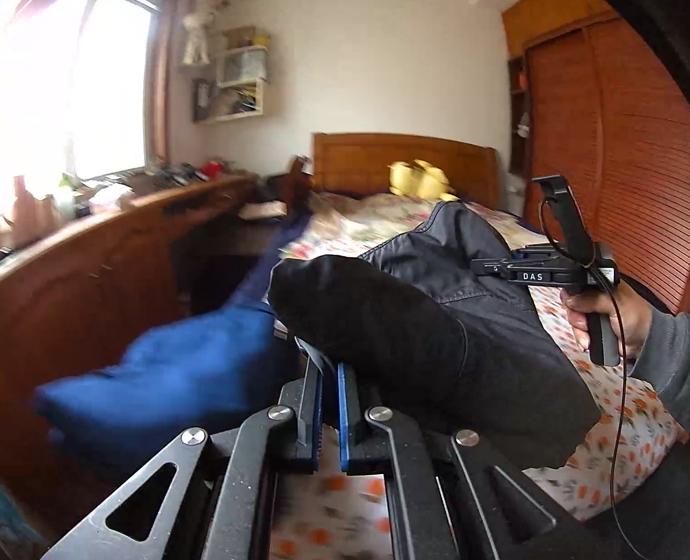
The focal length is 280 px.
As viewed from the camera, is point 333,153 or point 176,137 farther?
point 333,153

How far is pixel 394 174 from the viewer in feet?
5.55

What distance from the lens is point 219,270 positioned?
1.21m

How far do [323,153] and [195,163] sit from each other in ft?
2.99

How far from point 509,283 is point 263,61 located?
2.00 metres

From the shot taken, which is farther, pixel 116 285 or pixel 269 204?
pixel 269 204

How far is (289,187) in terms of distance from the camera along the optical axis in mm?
1232

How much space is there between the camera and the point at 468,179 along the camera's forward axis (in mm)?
1836

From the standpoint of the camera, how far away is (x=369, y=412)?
0.08 m

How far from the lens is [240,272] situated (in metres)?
1.22

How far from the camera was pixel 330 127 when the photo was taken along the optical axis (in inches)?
70.92

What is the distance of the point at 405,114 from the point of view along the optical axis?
175.6cm

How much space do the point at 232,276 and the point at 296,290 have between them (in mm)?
1203

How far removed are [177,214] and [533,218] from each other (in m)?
2.06

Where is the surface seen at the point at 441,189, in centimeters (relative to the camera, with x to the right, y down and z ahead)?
(62.4, -58.6, 166.2)

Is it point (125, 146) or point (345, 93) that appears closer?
point (125, 146)

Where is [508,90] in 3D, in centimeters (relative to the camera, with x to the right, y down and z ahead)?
(134.0, -154.9, 159.2)
